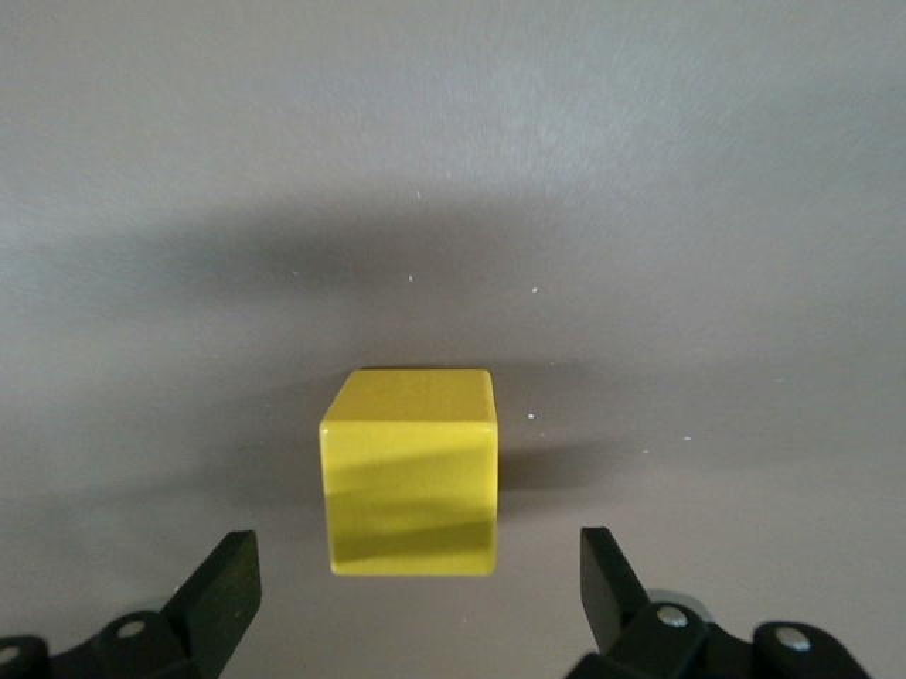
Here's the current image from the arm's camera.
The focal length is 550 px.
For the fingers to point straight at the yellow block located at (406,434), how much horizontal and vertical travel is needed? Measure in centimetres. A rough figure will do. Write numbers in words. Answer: zero centimetres to the left and three centimetres up
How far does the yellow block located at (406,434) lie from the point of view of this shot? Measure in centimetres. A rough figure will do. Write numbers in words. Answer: sixteen centimetres
